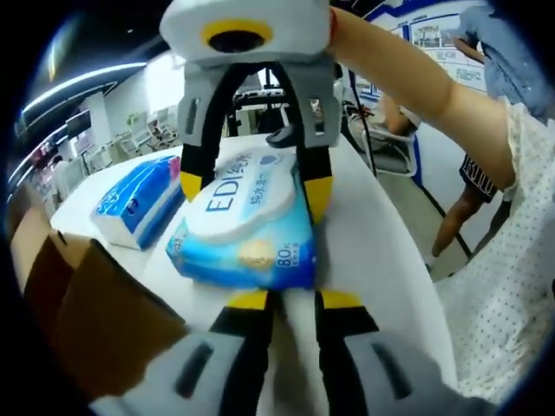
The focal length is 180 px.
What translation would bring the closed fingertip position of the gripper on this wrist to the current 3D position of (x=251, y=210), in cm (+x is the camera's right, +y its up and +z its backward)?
(-2.4, 5.1, 0.0)

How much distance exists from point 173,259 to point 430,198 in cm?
208.6

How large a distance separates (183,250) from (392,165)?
3.504ft

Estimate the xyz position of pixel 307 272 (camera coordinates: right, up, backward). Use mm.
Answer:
(10, -38, -109)

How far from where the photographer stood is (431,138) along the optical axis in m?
1.322

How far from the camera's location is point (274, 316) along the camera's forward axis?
120mm

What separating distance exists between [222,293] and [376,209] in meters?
0.194

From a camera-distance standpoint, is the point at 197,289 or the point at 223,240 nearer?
the point at 223,240

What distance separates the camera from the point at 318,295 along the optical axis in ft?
0.352

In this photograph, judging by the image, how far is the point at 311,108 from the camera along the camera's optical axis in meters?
0.108

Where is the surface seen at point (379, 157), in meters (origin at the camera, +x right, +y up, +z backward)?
(0.507, 0.310, -0.925)

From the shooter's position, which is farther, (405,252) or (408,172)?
(408,172)

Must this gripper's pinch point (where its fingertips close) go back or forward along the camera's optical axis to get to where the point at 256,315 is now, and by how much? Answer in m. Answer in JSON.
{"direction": "back", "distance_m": 0.045}

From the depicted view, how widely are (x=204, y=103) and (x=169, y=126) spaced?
13.280 ft

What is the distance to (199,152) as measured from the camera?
0.405ft

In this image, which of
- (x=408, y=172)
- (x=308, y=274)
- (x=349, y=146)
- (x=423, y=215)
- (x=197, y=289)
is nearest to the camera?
(x=308, y=274)

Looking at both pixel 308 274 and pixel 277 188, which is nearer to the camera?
pixel 308 274

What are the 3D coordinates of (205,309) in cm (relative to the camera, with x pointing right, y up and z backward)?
(-7.2, -8.2, -12.4)

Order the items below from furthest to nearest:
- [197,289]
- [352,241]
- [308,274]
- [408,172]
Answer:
[408,172], [352,241], [197,289], [308,274]

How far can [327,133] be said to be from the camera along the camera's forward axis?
0.386 feet

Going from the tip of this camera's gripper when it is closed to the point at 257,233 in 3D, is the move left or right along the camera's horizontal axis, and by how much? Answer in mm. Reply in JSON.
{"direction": "left", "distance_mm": 20}

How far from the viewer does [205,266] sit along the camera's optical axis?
0.111 metres

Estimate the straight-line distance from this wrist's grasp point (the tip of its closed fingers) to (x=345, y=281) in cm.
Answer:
5.2

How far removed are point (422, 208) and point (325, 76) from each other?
1.823 meters

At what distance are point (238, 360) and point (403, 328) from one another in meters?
0.126

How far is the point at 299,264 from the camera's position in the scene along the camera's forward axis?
0.107 metres

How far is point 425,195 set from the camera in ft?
5.175
